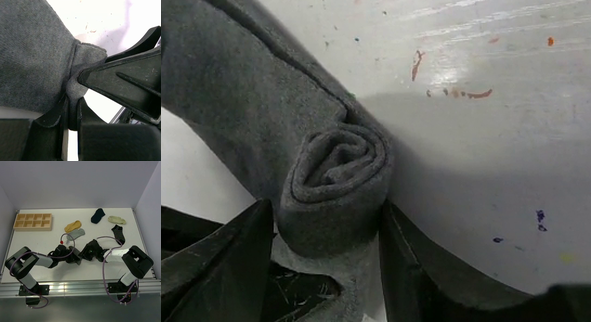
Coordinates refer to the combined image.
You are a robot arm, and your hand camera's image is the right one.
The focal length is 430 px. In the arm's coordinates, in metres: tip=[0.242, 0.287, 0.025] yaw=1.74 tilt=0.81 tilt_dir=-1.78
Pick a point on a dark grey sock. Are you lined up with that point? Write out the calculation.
Dark grey sock: pixel (337, 174)
Going straight down, the gripper lands at: (324, 212)
Offset right in the picture ≈ 0.007 m
Offset up in the picture ≈ 0.020 m
Picture right, in the arm's axes = (cos(yaw), sin(yaw)) = (cos(1.74), sin(1.74)) = (-0.168, 0.986)
Picture up, in the arm's axes = (-sin(yaw), cos(yaw)) = (-0.986, -0.168)
Move = offset right × picture right + offset up × picture up = 0.007 × (-0.168, 0.986) + 0.020 × (-0.986, -0.168) = (-0.021, 0.004) m
Goal = tip + move = (0.242, 0.287) + (-0.021, 0.004) = (0.221, 0.291) m
Length of the move = √((-0.021)² + 0.004²) = 0.021 m
Lined up (within 0.02 m)? 0.021 ≥ 0.02, so no
